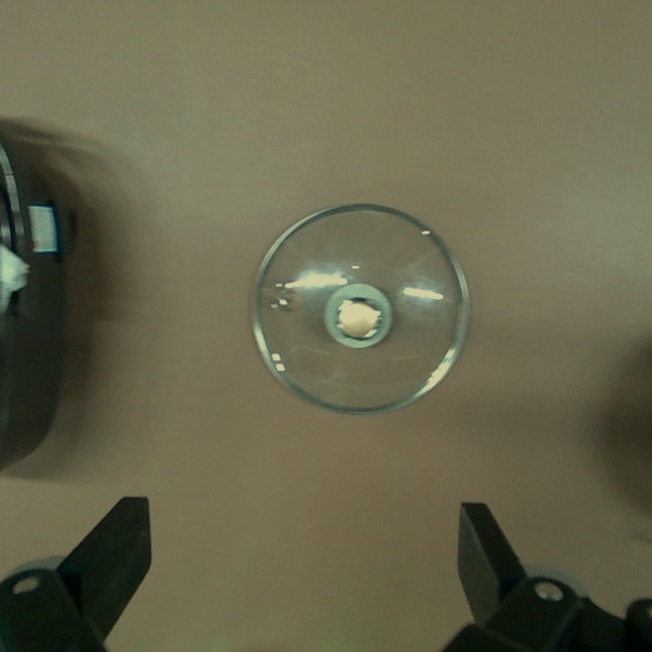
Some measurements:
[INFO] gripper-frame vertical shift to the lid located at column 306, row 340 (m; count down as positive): -0.014
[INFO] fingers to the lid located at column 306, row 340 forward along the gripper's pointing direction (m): 0.441
